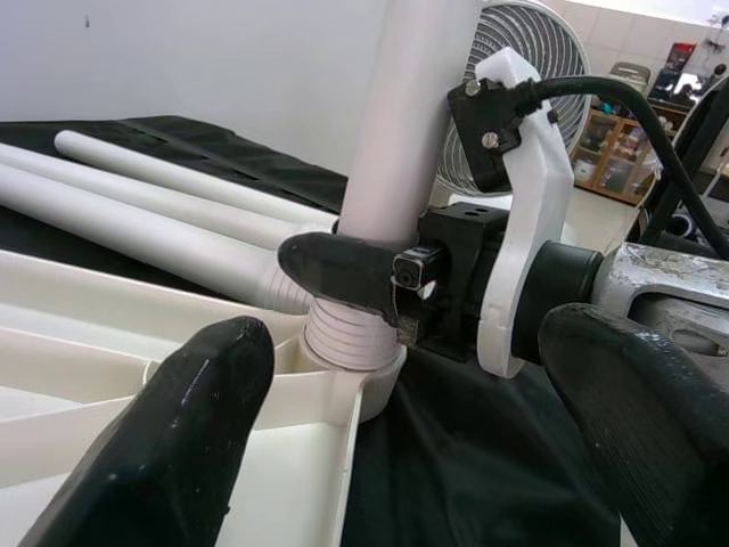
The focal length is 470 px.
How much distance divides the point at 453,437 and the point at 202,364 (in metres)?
0.191

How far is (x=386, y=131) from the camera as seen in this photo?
174mm

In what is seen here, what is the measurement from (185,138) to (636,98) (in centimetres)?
59.1

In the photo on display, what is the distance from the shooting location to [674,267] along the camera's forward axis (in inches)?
6.04

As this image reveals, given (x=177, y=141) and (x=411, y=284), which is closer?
(x=411, y=284)

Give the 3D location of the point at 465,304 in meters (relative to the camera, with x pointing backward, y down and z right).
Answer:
(-0.170, 0.012, 0.035)

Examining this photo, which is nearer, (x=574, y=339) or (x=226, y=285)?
(x=574, y=339)

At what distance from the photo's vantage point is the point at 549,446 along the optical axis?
0.248 m

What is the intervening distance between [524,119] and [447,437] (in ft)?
0.516

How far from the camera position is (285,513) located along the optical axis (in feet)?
0.589

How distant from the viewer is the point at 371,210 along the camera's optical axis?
18.4 centimetres

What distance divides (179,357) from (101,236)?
27.7cm

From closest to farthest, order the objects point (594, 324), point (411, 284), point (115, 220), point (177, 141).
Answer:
point (594, 324)
point (411, 284)
point (115, 220)
point (177, 141)

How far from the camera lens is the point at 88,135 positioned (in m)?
0.550

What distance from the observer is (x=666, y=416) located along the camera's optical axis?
6.4 centimetres

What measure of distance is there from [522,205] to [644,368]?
9.8 centimetres

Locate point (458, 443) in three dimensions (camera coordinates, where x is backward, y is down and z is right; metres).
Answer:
(-0.233, 0.086, 0.045)

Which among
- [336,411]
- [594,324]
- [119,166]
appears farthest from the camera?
[119,166]

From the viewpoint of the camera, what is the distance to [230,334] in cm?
8.5

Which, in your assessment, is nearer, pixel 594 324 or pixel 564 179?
pixel 594 324

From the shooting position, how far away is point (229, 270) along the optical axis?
0.907 feet

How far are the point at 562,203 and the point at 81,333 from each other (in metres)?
0.228

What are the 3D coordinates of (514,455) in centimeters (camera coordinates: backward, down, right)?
(-23.5, 9.3, 7.4)
